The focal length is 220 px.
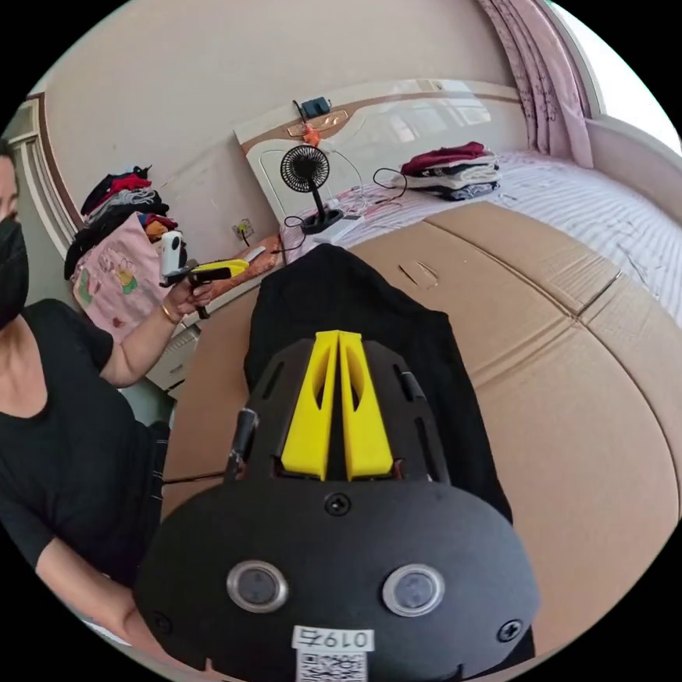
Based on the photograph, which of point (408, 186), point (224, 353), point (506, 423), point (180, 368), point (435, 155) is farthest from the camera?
point (180, 368)

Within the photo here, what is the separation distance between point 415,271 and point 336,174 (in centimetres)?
103.5

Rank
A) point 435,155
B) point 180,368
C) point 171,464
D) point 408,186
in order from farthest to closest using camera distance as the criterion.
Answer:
1. point 180,368
2. point 408,186
3. point 435,155
4. point 171,464

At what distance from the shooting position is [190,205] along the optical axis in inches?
44.07

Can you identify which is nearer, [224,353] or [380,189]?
[224,353]

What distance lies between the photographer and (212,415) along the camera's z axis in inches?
16.08

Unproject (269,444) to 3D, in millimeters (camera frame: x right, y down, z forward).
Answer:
(-23, 33, 63)

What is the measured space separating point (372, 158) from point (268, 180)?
0.65m

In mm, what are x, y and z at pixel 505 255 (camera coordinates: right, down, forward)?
(395, -200, 410)

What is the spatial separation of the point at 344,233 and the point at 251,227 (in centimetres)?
92.5

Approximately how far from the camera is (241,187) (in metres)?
1.14

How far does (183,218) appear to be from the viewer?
3.797 ft

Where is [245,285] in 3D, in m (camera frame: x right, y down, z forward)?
(-0.465, -0.268, 0.985)

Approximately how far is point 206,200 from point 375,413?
1.72m

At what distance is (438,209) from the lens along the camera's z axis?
2.350 ft

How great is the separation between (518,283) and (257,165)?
139.0 centimetres

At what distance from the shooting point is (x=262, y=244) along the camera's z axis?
1.22m

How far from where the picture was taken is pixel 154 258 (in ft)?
2.85

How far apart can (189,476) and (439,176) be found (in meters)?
1.30

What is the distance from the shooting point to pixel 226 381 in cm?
46.0

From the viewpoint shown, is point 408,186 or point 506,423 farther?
point 408,186

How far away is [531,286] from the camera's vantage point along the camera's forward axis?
329 mm
